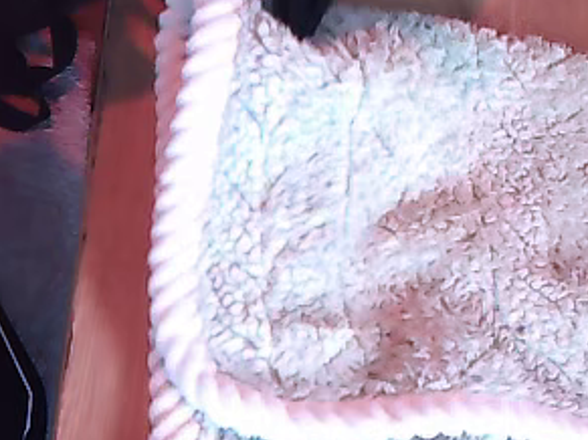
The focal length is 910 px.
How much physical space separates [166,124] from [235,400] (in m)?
0.067

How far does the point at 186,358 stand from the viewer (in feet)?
0.671

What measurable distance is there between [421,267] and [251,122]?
56 mm

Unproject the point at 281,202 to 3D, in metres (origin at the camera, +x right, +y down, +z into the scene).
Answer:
(-0.003, -0.004, 0.229)

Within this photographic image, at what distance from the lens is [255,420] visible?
0.203 metres

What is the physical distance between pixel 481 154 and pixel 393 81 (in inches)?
1.25

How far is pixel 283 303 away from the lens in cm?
22.2

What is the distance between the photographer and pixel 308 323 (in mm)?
222

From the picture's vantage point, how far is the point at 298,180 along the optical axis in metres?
0.237

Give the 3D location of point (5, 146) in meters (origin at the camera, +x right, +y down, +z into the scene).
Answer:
(-0.310, -0.077, 1.063)

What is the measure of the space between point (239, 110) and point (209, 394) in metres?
0.069

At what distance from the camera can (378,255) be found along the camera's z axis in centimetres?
23.6

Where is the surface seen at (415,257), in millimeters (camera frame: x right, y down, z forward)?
(31, 10, 237)

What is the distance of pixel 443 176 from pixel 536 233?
0.098ft

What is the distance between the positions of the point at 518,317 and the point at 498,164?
0.048 meters

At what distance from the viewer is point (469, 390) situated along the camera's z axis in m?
0.219

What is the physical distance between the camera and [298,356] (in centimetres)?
21.7

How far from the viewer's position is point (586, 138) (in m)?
0.265
